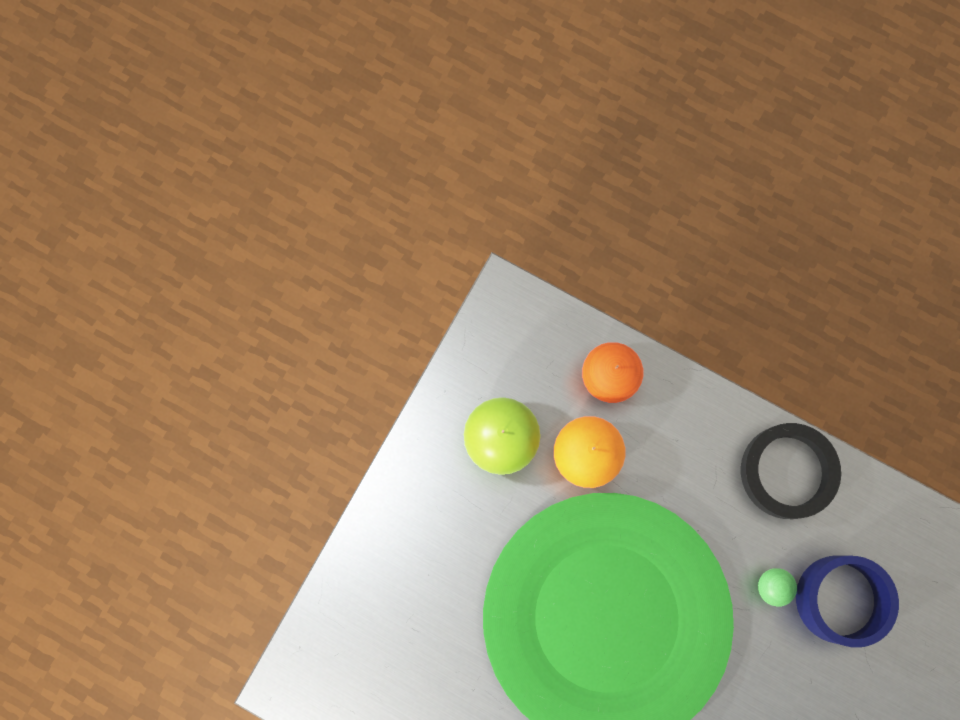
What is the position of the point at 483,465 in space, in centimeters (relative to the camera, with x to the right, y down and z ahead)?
(0.4, 11.1, 114.8)

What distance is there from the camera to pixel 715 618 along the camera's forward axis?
1.161m

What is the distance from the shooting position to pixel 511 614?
45.76 inches

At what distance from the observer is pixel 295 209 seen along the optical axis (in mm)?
2022

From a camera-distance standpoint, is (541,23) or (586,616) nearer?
(586,616)

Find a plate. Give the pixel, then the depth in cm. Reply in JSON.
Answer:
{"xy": [608, 613], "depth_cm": 117.0}

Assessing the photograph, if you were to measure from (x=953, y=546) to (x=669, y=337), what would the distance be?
849 mm

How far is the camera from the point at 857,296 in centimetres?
199.9

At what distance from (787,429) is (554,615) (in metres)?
0.322

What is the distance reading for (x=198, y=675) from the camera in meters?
1.876

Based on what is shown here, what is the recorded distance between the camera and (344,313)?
1.988 m

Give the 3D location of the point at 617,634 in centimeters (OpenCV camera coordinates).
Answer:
(14.7, 29.3, 116.6)

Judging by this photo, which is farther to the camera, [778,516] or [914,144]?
[914,144]

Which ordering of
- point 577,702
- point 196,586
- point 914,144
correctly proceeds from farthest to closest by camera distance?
point 914,144 > point 196,586 > point 577,702

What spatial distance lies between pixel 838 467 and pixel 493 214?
996 millimetres

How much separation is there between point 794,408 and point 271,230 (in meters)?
1.004

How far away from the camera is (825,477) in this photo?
118.7 cm

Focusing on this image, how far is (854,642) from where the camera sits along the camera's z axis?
112.3 cm

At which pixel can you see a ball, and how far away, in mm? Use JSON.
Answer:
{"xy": [777, 587], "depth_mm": 1141}
